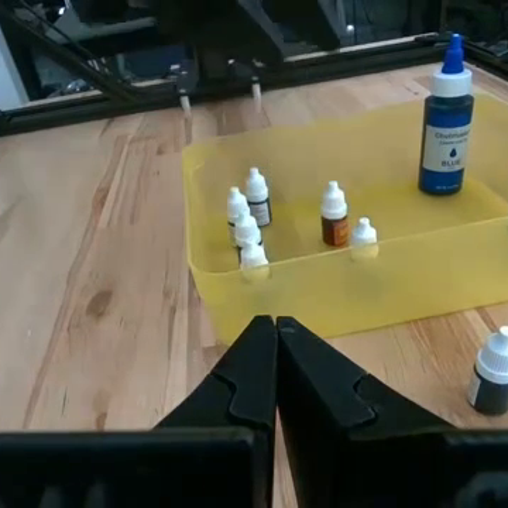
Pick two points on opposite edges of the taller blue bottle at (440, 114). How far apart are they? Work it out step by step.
Real size ≈ 3.5 cm
Edges: (423, 113), (472, 117)
Apparent size = √((472 - 423)² + (117 - 113)²) = 49 px
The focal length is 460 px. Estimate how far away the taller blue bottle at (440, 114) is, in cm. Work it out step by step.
Depth = focal length × real size / apparent size = 460 × 3.5 / 49 = 32.9 cm
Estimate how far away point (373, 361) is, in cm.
25.4
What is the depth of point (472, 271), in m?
0.255
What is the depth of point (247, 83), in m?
0.697
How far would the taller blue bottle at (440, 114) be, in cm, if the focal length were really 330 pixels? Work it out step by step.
Depth = focal length × real size / apparent size = 330 × 3.5 / 49 = 23.6 cm
